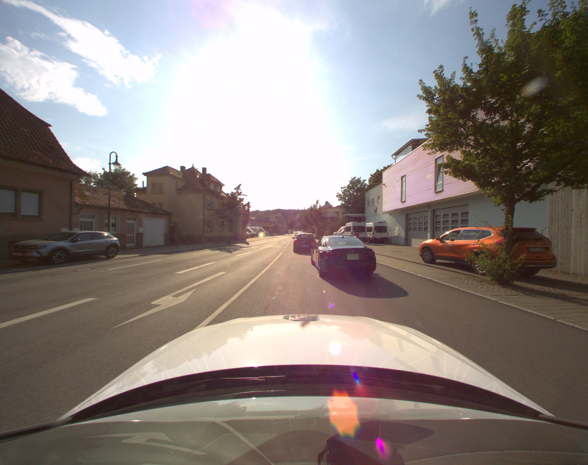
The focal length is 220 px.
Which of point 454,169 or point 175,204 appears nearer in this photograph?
point 454,169

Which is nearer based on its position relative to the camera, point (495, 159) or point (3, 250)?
point (495, 159)

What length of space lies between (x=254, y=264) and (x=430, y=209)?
17279 millimetres

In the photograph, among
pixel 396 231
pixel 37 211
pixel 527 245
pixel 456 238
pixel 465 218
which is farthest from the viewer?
pixel 396 231

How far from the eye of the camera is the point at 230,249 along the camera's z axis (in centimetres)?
1924

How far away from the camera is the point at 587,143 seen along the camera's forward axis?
4641 mm

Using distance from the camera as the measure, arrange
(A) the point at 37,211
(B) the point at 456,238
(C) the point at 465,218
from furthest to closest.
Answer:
(C) the point at 465,218, (A) the point at 37,211, (B) the point at 456,238

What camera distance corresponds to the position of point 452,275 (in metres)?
7.18

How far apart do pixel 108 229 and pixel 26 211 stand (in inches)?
222

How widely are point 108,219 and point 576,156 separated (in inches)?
976

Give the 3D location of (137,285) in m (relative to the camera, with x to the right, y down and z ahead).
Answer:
(-4.54, 1.52, 6.20)

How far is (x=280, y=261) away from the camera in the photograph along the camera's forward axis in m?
11.3

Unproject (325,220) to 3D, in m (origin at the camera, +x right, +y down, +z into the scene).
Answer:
(5.39, -2.16, 43.61)

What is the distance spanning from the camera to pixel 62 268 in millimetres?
9221

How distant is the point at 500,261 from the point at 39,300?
37.1 ft

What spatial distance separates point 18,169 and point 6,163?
65 centimetres

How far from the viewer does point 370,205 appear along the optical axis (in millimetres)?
37071

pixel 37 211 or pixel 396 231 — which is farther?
pixel 396 231

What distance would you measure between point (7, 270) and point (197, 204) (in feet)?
63.9

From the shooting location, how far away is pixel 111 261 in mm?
11733

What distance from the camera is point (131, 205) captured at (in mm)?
18394

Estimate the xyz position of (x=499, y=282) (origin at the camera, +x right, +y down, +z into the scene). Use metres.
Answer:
(5.47, 1.37, 5.97)

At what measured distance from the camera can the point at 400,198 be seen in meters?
23.7
